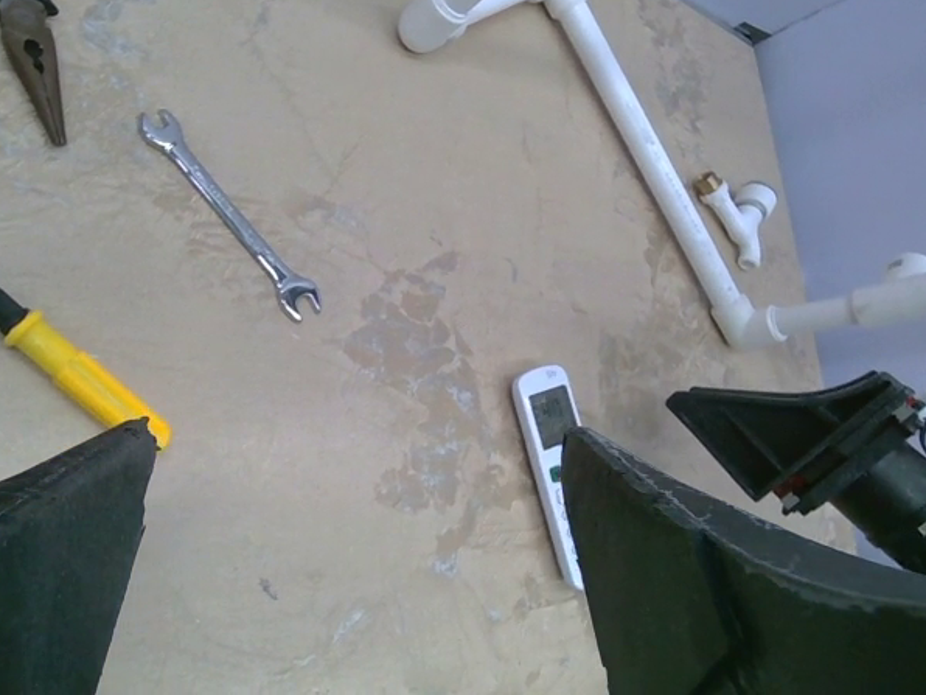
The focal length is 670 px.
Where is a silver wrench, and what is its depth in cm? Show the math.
Pixel: (294, 286)
Opposite edges: (145, 113), (300, 298)
Apparent size = √((300 − 145)² + (298 − 113)²) = 241 px
Physical size ≈ 12.4 cm
Distance = focal length × physical size ÷ apparent size = 670 × 12.4 ÷ 241 = 34.5 cm
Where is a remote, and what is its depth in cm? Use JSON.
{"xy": [541, 387], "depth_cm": 44.2}
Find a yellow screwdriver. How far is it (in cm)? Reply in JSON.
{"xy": [80, 375], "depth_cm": 28.3}
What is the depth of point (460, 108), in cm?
48.8
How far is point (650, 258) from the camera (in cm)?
58.7
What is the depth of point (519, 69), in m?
0.540
